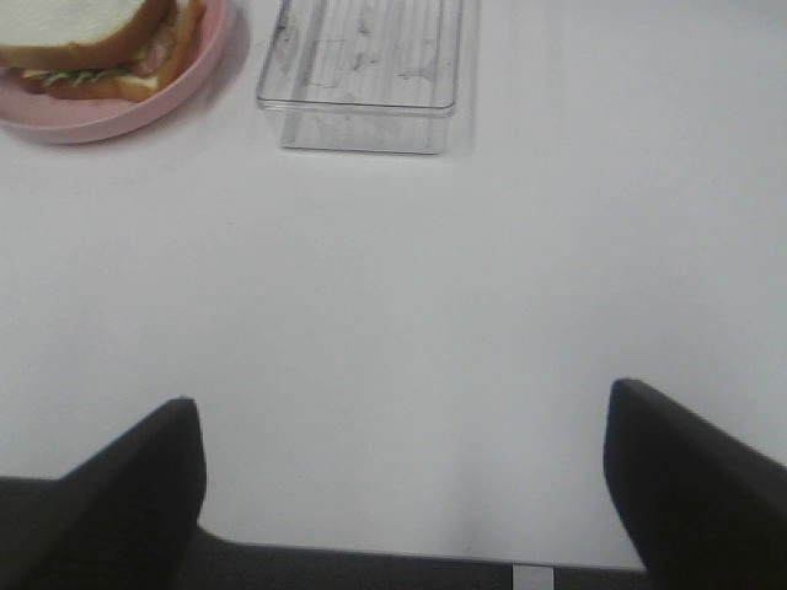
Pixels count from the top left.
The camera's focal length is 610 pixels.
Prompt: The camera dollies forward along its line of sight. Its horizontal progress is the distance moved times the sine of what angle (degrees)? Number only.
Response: 28

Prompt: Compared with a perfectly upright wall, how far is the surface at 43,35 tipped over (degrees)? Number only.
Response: 86

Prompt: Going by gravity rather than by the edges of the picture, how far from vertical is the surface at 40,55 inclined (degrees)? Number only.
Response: 4

